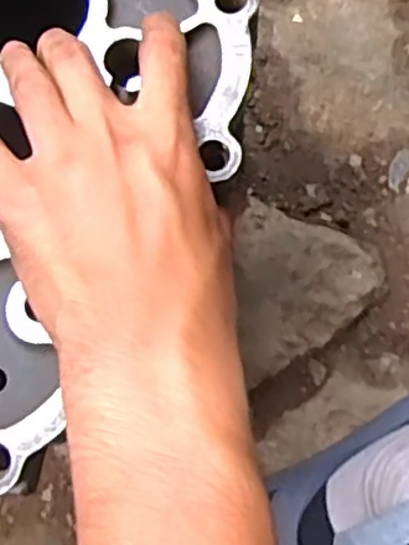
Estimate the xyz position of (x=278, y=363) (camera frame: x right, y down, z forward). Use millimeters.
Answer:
(52, 63, 564)

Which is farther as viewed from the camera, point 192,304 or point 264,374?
point 264,374

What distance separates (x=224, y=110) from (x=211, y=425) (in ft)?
0.481

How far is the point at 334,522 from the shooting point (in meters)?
0.479

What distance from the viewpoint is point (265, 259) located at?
0.550 m

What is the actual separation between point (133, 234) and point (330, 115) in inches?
15.27

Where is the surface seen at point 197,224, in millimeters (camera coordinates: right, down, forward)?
(-2, -16, 251)

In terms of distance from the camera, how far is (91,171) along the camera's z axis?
25.3cm

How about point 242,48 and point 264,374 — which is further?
point 264,374

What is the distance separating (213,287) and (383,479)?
10.71 inches

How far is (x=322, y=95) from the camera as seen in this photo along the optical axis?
593 millimetres

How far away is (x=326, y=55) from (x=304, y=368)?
243 mm

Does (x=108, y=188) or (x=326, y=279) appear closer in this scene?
(x=108, y=188)

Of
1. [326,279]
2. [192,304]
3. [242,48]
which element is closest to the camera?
[192,304]

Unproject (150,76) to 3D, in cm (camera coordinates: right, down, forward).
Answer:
(-2.0, -7.3, 27.3)

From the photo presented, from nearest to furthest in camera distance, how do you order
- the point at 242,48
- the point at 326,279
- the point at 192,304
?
1. the point at 192,304
2. the point at 242,48
3. the point at 326,279

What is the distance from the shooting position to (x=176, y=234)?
244mm

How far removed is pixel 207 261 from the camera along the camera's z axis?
9.64 inches

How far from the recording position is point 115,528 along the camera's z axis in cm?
19.2

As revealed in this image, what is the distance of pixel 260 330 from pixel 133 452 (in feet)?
1.187

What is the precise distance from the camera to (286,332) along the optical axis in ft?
1.841

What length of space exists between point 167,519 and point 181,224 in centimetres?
9.3

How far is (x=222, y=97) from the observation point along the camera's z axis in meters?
0.309
